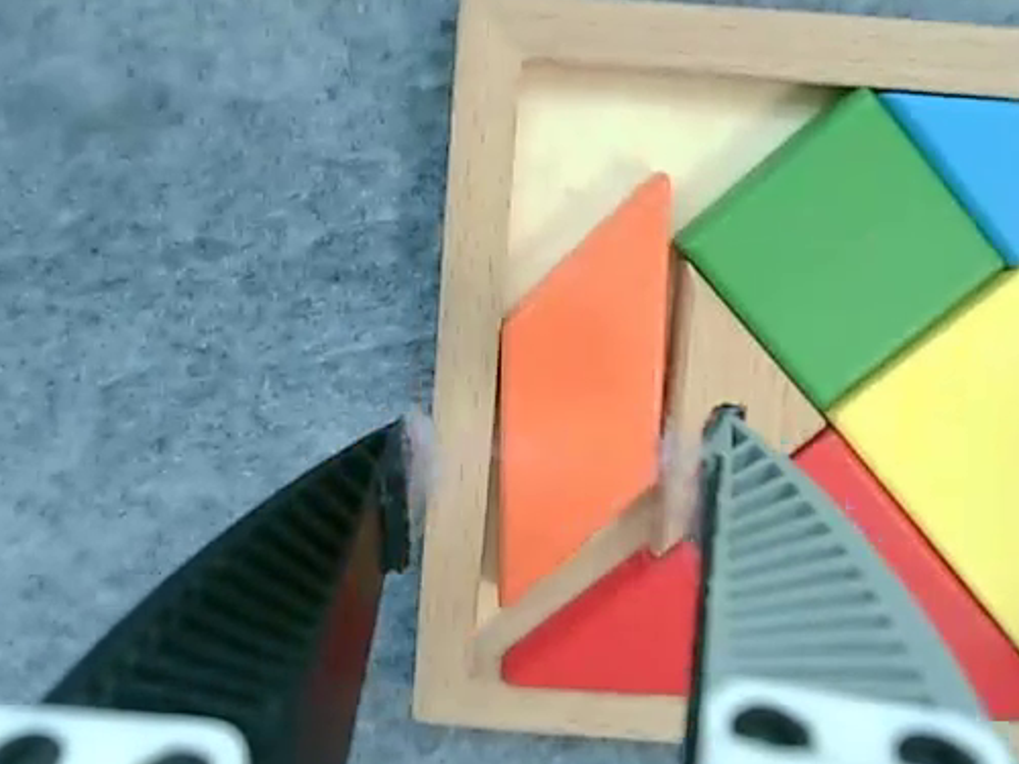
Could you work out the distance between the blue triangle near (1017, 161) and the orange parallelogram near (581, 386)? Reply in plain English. About 7.3 centimetres apart.
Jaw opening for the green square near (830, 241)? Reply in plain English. My estimate is 3.5 centimetres.
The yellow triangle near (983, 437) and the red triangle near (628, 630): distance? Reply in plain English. I get 6.4 centimetres.
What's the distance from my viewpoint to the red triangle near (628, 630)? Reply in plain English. It's 15.2 centimetres away.
